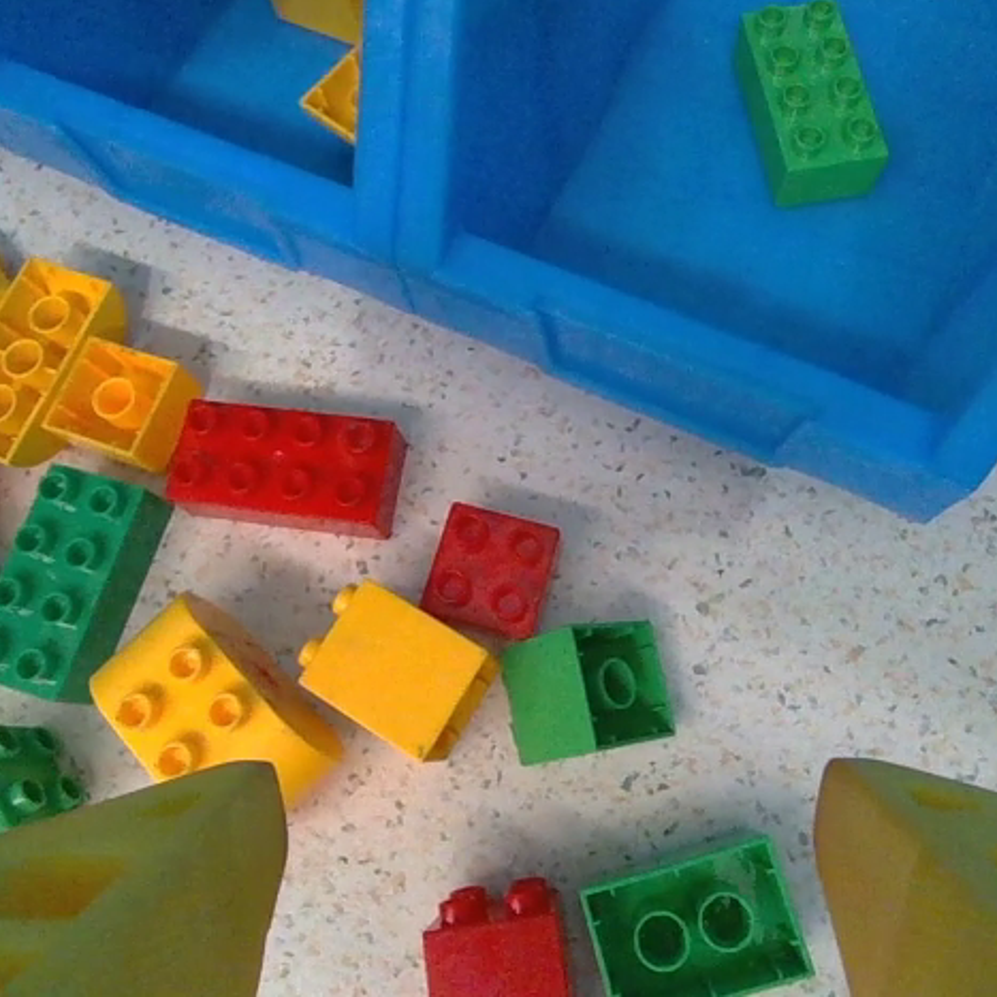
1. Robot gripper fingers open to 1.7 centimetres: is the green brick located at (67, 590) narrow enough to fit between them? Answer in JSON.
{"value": false}
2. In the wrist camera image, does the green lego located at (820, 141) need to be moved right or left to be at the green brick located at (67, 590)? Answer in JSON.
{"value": "left"}
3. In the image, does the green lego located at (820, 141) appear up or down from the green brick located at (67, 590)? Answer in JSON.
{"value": "up"}
